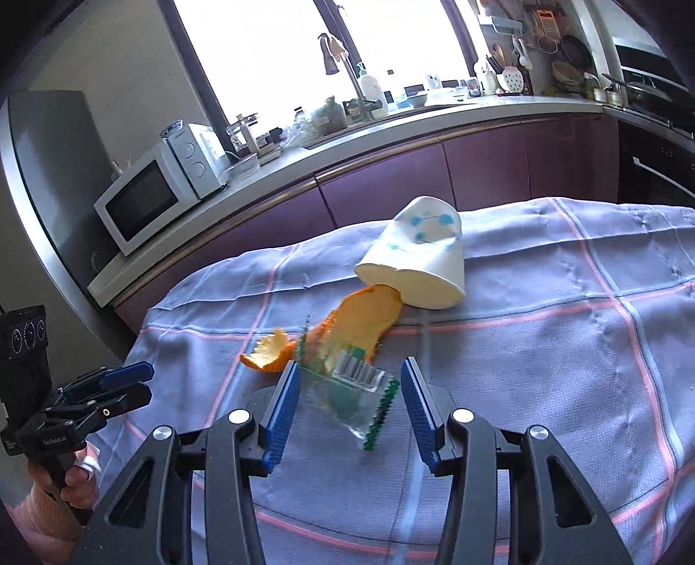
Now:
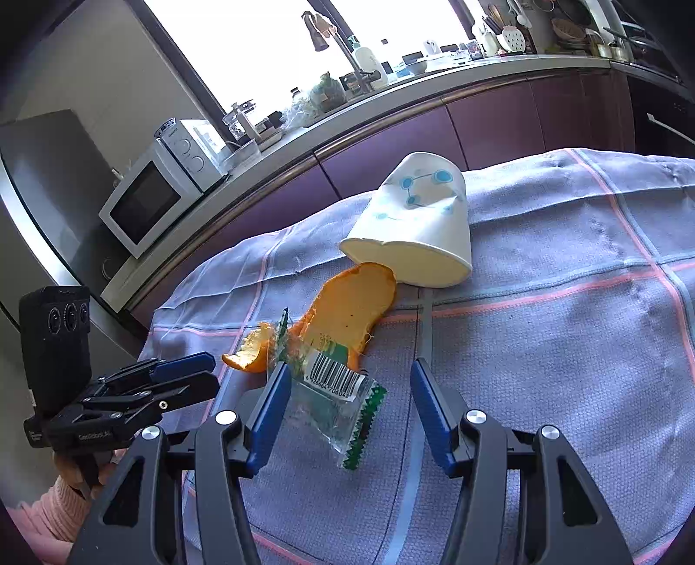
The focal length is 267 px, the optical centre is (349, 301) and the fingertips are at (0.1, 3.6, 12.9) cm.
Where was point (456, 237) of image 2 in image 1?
[454, 269]
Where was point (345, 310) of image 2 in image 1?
[359, 322]
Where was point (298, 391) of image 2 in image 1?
[324, 384]
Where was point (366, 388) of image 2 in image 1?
[385, 381]
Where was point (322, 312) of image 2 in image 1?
[340, 322]
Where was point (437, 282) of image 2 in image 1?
[436, 304]
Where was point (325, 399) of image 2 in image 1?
[349, 391]
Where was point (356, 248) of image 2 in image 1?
[371, 272]
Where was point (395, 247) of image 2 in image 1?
[405, 274]
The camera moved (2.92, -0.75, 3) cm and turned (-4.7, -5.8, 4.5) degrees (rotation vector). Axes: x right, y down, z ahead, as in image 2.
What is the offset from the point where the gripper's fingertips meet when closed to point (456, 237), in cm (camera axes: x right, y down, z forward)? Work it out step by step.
Same point in image 1: (454, 269)
Lens distortion: small
Without the rotation = (454, 269) rotated by (4.7, 5.8, -4.5) degrees = (485, 235)
Parallax in x = 485 − 456 = 29 px
Pixels from centre = 485 − 349 = 136 px
Depth = (focal length × move right − pixels from centre × move ahead) ÷ parallax = (267 × 2.92 − 136 × 3) ÷ 29 = (779.64 − 408) ÷ 29 = 371.64 ÷ 29 = 12.8 cm
Right of the camera ≈ 5.6 cm
Down from the camera ≈ -3.3 cm
Offset = (right, down, depth) − fingertips = (5.6, -3.3, 12.8) − (0.1, 3.6, 12.9) = (5.5, -6.9, -0.1) cm
Between the fingers? no
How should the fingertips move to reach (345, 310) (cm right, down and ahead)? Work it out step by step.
Same point in image 1: (359, 322)
Lens distortion: small
Without the rotation = (359, 322) rotated by (4.7, 5.8, -4.5) degrees = (387, 298)
Parallax in x = 387 − 345 = 42 px
Pixels from centre = 387 − 349 = 38 px
Depth = (focal length × move right − pixels from centre × move ahead) ÷ parallax = (267 × 2.92 − 38 × 3) ÷ 42 = (779.64 − 114) ÷ 42 = 665.64 ÷ 42 = 15.8 cm
Right of the camera = (x − centre x) × depth ÷ focal length = (345 − 349) × 15.8 ÷ 267 = -0.2 cm
Down from the camera = (y − centre y) × depth ÷ focal length = (310 − 301) × 15.8 ÷ 267 = 0.5 cm
Offset = (right, down, depth) − fingertips = (-0.2, 0.5, 15.8) − (0.1, 3.6, 12.9) = (-0.3, -3.1, 2.9) cm
Between the fingers? no
